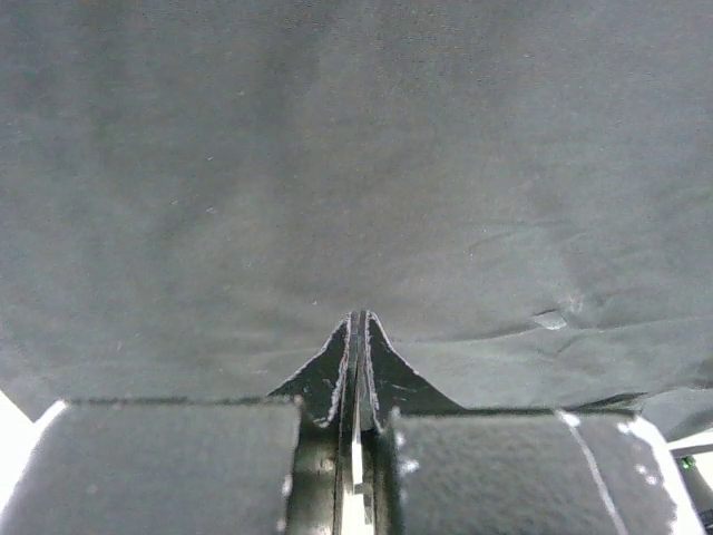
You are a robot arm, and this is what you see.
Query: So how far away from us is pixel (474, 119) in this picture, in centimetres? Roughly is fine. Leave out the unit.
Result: 17
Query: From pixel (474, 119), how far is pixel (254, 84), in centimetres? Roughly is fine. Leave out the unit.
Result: 9
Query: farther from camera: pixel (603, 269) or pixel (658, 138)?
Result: pixel (603, 269)
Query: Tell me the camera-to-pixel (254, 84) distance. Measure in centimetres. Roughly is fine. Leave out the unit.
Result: 15
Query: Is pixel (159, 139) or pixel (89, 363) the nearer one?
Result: pixel (159, 139)
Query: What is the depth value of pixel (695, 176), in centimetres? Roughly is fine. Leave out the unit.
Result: 22
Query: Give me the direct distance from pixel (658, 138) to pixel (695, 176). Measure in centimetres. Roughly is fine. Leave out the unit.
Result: 4
